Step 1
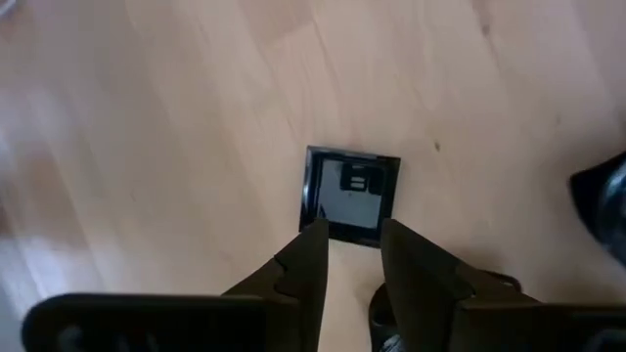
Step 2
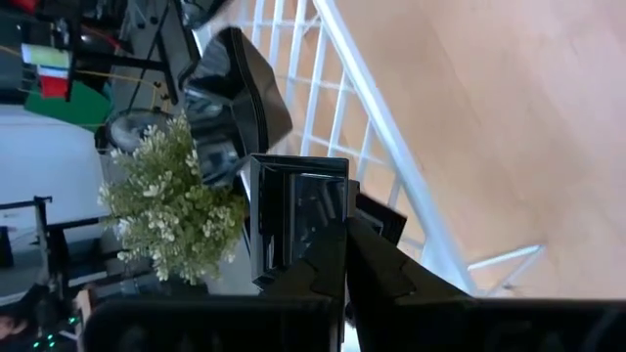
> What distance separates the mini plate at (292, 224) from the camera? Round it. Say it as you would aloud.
thirteen centimetres
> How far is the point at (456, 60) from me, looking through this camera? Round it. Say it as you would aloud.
twenty-eight centimetres
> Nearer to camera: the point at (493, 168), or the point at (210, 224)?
the point at (493, 168)
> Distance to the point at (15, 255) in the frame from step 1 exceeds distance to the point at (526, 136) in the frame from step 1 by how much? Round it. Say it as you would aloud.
twelve centimetres
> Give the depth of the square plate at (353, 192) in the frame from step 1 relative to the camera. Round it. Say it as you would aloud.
twenty-two centimetres
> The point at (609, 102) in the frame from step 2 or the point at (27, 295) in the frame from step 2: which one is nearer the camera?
the point at (609, 102) in the frame from step 2
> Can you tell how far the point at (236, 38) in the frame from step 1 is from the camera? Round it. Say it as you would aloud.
twenty-three centimetres
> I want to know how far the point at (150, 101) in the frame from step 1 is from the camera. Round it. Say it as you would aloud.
twenty-six centimetres
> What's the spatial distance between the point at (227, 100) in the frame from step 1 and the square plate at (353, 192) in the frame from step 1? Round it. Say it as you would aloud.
twelve centimetres
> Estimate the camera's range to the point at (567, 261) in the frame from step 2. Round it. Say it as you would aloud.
twenty-three centimetres
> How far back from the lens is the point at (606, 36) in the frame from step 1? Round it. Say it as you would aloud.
eighteen centimetres
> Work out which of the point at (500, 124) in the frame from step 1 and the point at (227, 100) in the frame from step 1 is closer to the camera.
the point at (500, 124) in the frame from step 1
